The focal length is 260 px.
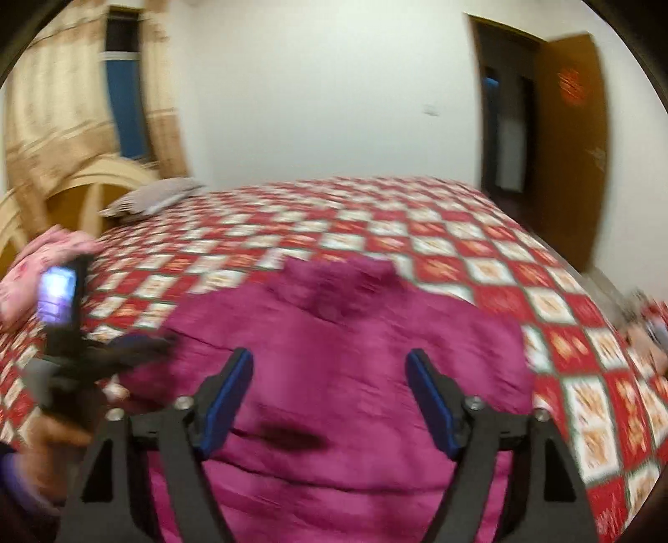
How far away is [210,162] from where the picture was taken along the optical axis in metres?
2.002

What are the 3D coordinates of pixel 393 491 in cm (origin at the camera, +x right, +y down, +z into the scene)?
(5.1, 15.8, 14.4)

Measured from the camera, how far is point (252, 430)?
19.3cm

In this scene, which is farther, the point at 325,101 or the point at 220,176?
the point at 220,176

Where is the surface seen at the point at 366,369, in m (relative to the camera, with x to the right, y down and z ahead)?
(0.041, 0.086, 0.251)

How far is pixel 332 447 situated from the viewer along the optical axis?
183 mm

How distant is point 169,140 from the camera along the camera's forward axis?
1437mm

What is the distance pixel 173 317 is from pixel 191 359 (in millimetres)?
102

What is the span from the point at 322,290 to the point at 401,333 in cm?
11.3

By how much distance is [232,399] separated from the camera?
85 millimetres

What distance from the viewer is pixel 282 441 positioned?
18.7 centimetres

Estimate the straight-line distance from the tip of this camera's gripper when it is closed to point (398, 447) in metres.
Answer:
0.123

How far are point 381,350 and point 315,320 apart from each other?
95mm

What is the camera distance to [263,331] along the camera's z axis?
0.312 meters

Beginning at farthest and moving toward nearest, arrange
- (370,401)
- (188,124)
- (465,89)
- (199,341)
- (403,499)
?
(188,124) → (465,89) → (199,341) → (370,401) → (403,499)

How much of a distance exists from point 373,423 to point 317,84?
87.01 inches

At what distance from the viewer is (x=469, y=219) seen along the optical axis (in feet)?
2.092

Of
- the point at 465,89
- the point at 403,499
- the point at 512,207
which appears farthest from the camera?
the point at 512,207

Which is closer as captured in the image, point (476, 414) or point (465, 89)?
point (476, 414)

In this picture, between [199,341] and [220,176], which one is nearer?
[199,341]

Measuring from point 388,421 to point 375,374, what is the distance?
0.055 m

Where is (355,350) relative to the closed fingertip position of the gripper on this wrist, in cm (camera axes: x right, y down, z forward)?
(3.0, 3.5, 14.7)

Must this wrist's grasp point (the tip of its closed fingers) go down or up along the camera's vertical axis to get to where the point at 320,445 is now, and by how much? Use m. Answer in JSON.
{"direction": "down", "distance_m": 0.098}

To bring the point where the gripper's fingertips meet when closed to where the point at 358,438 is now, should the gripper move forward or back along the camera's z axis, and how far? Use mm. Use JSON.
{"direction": "forward", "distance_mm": 59}

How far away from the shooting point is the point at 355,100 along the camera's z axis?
1.630 meters

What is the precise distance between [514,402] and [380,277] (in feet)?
0.757

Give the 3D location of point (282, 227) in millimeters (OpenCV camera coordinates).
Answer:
(-117, -153, 668)
